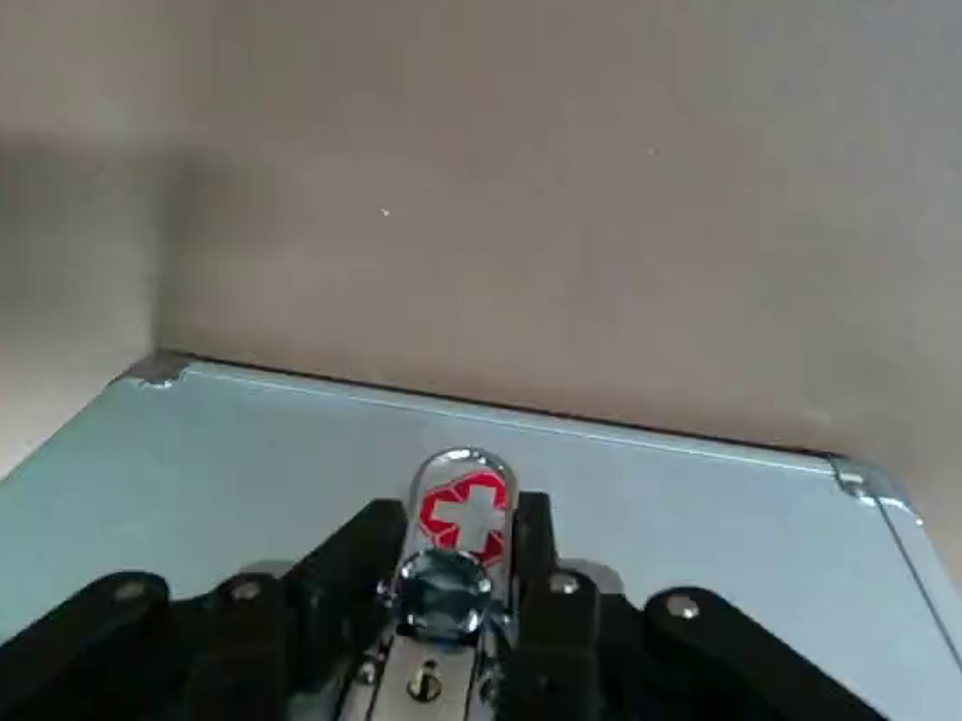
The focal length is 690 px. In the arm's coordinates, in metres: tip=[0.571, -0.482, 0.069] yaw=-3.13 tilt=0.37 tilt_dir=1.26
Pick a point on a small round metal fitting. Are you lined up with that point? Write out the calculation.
Small round metal fitting: at (445, 594)
Spot straight below the gripper: (457, 528)
Offset right in the image ~ 0.002 m
Offset up in the image ~ 0.009 m, after correcting for the viewing angle (in raw pixels, the point is below the landing spot)
Image right, in the arm's axes = (cos(yaw), sin(yaw)) = (cos(-3.13), sin(-3.13)) = (-1.000, -0.012)
Image up, in the arm's axes = (-sin(yaw), cos(yaw)) = (0.012, -1.000)
Move = offset right * image right + offset up * image up = 0.002 * (-1.000, -0.012) + 0.009 * (0.012, -1.000) = (-0.002, -0.009) m
Target = tip + move = (0.571, -0.482) + (-0.002, -0.009) = (0.569, -0.491) m
Length of the move = sqrt((-0.002)**2 + (-0.009)**2) = 0.009 m
Lined up (within 0.02 m)? 0.009 < 0.02, so yes
